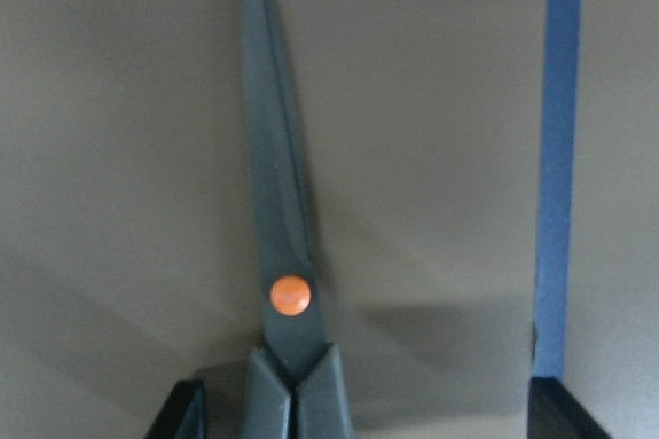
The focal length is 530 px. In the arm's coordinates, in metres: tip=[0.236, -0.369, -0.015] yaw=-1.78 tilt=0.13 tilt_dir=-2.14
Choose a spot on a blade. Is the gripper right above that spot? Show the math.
Blade: at (293, 337)
Going straight down, the gripper lands at: (362, 391)
Gap right in the picture ~ -0.022 m
Gap up in the picture ~ 0.025 m
Picture right, in the arm's axes = (cos(yaw), sin(yaw)) = (cos(-1.78), sin(-1.78)) = (-0.208, -0.978)
Picture up, in the arm's axes = (-sin(yaw), cos(yaw)) = (0.978, -0.208)
Move = gap right * picture right + gap up * picture up = -0.022 * (-0.208, -0.978) + 0.025 * (0.978, -0.208) = (0.029, 0.016) m
Target = tip + move = (0.236, -0.369) + (0.029, 0.016) = (0.265, -0.353) m
Distance to move = sqrt(0.029**2 + 0.016**2) = 0.033 m
Lined up (within 0.02 m)? 0.033 >= 0.02, so no
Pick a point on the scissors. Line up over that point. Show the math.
Scissors: at (297, 431)
Going straight down, the gripper lands at: (362, 391)
Gap right in the picture ~ -0.021 m
Gap up in the picture ~ -0.001 m
Picture right, in the arm's axes = (cos(yaw), sin(yaw)) = (cos(-1.78), sin(-1.78)) = (-0.208, -0.978)
Picture up, in the arm's axes = (-sin(yaw), cos(yaw)) = (0.978, -0.208)
Move = gap right * picture right + gap up * picture up = -0.021 * (-0.208, -0.978) + (-0.001) * (0.978, -0.208) = (0.003, 0.021) m
Target = tip + move = (0.236, -0.369) + (0.003, 0.021) = (0.239, -0.348) m
Distance to move = sqrt(0.003**2 + 0.021**2) = 0.021 m
Lined up to begin with (within 0.02 m)? 0.021 >= 0.02, so no
